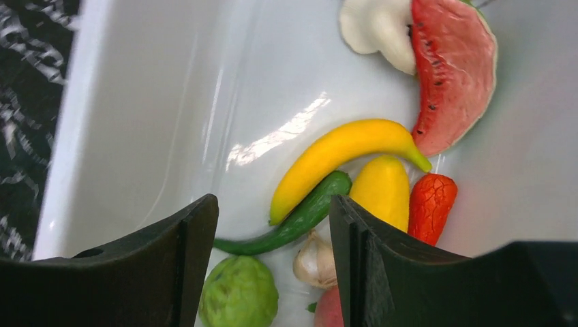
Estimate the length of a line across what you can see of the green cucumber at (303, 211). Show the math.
Real size ≈ 13.9 cm
Edge pixels: (230, 253), (352, 184)
Size in pixels = √((352 - 230)² + (253 - 184)²) = 140 px
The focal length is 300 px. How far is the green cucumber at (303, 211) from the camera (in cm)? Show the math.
Depth = focal length × real size / size in pixels = 300 × 13.9 / 140 = 29.8 cm
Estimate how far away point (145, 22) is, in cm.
20.0
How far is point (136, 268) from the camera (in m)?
0.066
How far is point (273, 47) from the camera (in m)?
0.301
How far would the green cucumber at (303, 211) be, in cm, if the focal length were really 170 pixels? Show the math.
Depth = focal length × real size / size in pixels = 170 × 13.9 / 140 = 16.9 cm
